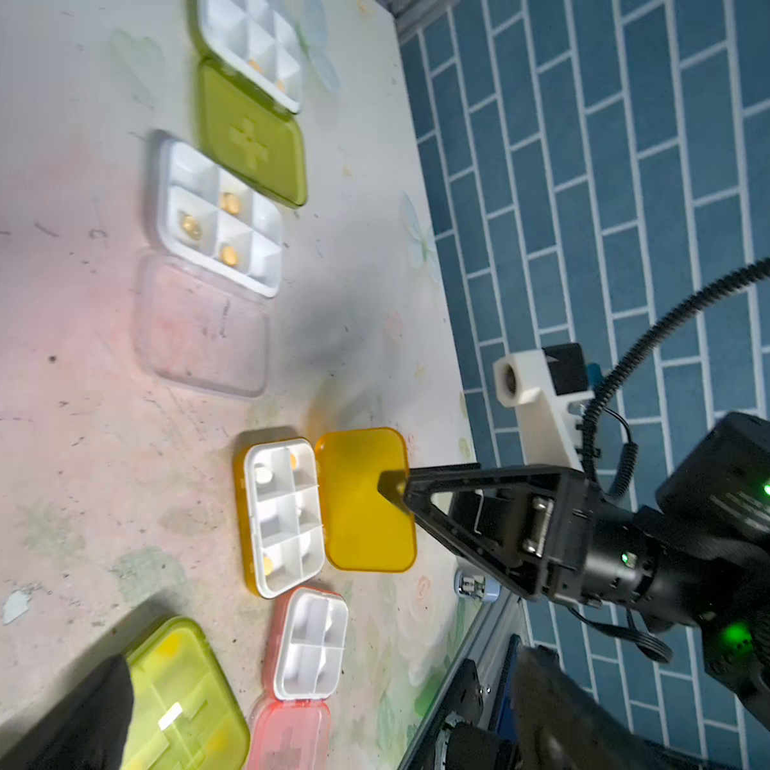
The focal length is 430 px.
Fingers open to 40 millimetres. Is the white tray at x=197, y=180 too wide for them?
yep

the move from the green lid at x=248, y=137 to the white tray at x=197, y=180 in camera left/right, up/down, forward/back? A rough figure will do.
26 millimetres to the left, 50 millimetres down, 41 millimetres back

